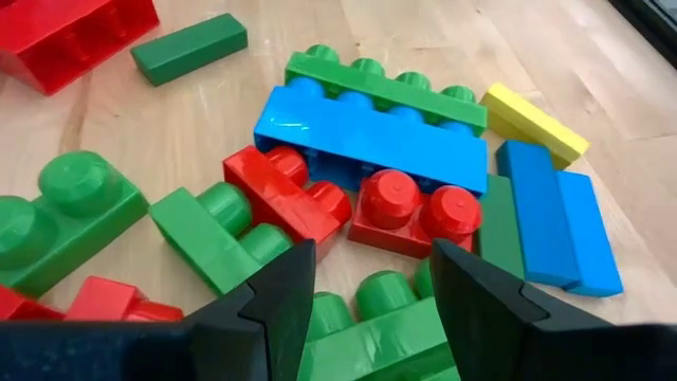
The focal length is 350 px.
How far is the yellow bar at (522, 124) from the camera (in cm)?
22.3
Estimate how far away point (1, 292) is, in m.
0.128
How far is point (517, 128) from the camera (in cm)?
23.2
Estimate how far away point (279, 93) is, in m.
0.195
